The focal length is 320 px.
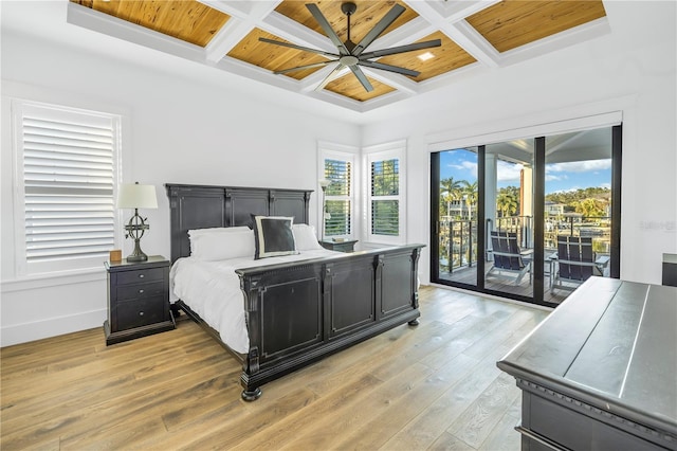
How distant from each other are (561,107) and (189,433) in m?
4.86

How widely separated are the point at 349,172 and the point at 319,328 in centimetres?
396

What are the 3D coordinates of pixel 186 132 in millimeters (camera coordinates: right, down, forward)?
(-1928, -1176, 4094)

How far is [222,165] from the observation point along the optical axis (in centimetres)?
441

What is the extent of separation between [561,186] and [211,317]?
14.0ft

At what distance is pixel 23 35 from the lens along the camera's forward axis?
3064 millimetres

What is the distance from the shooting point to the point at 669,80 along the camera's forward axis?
3199 millimetres

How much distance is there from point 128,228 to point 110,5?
2056mm

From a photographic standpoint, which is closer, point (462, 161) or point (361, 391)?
point (361, 391)

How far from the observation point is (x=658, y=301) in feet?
4.90

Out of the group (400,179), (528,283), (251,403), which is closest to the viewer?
(251,403)

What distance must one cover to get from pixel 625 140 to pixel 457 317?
263cm

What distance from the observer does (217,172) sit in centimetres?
436

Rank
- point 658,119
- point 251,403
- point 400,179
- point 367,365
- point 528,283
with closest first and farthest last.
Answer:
point 251,403 → point 367,365 → point 658,119 → point 528,283 → point 400,179

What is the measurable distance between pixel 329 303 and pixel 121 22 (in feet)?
10.8

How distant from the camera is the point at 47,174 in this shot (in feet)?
10.6

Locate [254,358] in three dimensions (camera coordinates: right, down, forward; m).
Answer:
(-0.60, 0.95, 2.31)

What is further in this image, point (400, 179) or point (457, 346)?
point (400, 179)

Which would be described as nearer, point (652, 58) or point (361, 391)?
point (361, 391)

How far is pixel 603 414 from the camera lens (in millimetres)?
732

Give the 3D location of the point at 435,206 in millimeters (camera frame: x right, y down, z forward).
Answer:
(1599, -306, 5324)

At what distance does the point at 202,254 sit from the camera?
11.9 ft

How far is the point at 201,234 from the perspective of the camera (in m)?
3.80
